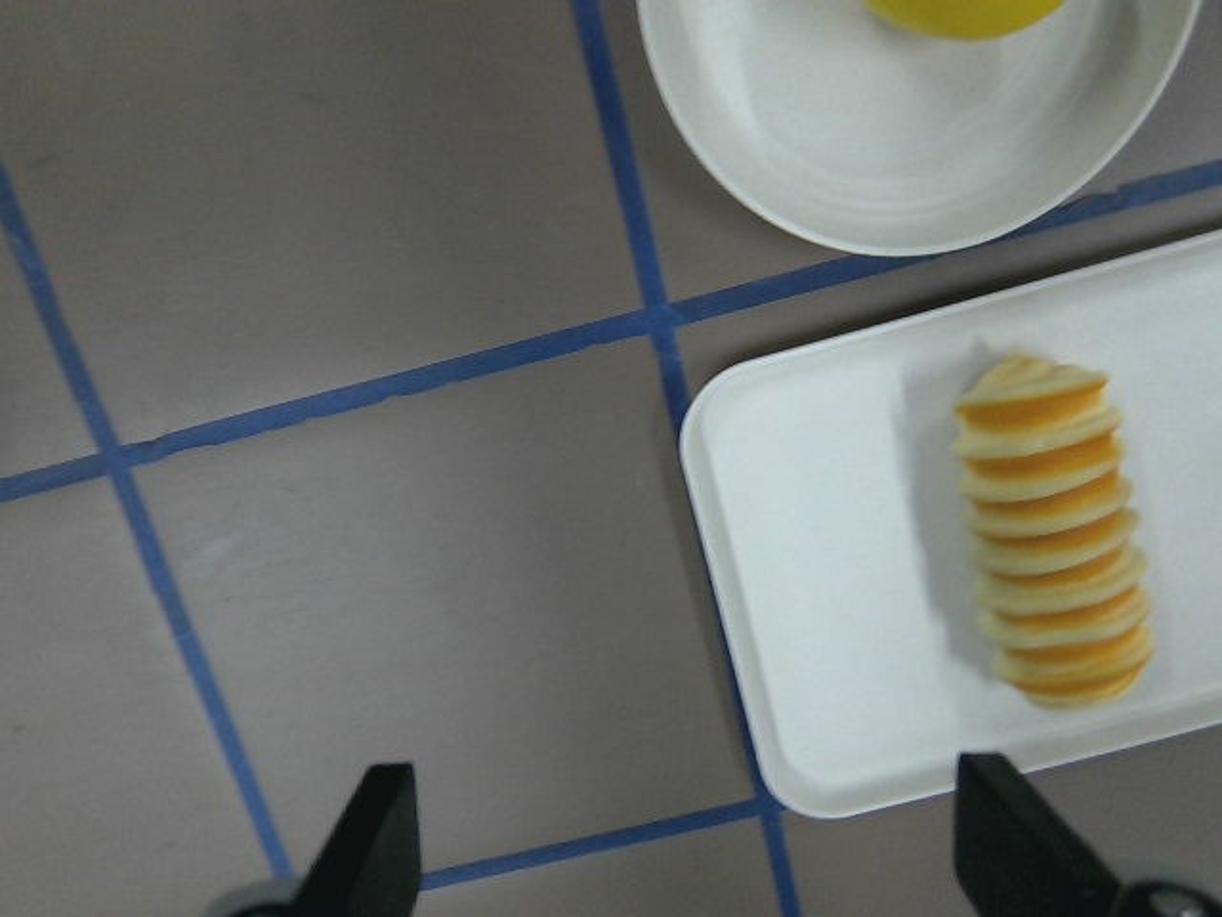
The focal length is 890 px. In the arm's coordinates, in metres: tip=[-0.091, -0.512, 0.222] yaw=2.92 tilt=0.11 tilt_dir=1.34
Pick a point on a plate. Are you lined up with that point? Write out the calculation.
Plate: pixel (875, 138)
Going straight down, the gripper lands at: (643, 478)
Gap right in the image: about 0.092 m
Gap up in the image: about 0.136 m
Image right, in the arm's axes = (cos(yaw), sin(yaw)) = (cos(2.92), sin(2.92)) = (-0.976, 0.220)
Image up, in the arm's axes = (-sin(yaw), cos(yaw)) = (-0.220, -0.976)
Move = gap right * image right + gap up * image up = 0.092 * (-0.976, 0.220) + 0.136 * (-0.220, -0.976) = (-0.120, -0.112) m
Target = tip + move = (-0.091, -0.512) + (-0.120, -0.112) = (-0.211, -0.624) m
Distance to move = sqrt((-0.120)^2 + (-0.112)^2) = 0.164 m
Lined up (within 0.02 m)? 0.164 >= 0.02, so no
